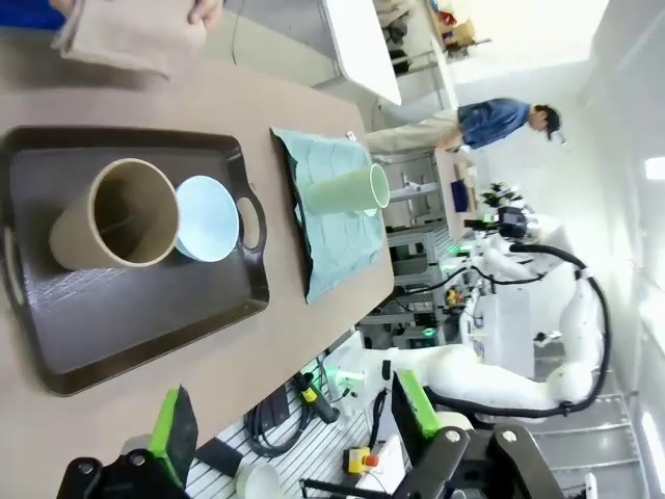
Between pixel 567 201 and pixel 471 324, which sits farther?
pixel 567 201

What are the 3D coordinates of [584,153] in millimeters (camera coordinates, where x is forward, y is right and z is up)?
(3913, 3355, 1338)

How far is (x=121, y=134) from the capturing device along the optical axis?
405 millimetres

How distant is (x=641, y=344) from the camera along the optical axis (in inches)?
115.68

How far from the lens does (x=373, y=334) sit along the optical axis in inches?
120.64

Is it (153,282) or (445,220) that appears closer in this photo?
(153,282)

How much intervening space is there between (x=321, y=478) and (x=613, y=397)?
14.174 feet

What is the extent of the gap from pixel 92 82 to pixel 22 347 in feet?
1.091

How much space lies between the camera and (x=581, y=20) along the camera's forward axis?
2.822 meters

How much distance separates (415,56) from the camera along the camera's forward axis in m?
3.372

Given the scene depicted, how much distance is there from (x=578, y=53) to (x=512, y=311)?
2612 mm

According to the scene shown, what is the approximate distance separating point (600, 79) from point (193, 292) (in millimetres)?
4169

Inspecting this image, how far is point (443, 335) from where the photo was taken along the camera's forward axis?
10.019ft

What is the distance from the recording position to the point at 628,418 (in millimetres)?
2877

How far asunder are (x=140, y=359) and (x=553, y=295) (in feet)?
15.408

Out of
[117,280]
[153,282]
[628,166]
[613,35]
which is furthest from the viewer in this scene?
[628,166]

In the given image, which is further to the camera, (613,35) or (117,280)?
(613,35)

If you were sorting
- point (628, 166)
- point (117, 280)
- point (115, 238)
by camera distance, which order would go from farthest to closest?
point (628, 166) > point (117, 280) > point (115, 238)

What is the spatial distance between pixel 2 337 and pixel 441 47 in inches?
164.51

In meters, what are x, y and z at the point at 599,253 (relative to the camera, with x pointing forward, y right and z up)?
(3.947, 3.539, 0.052)

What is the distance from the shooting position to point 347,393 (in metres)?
1.052

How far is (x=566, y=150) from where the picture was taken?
13.337ft

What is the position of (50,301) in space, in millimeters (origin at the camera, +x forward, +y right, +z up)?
(329, -295, -48)
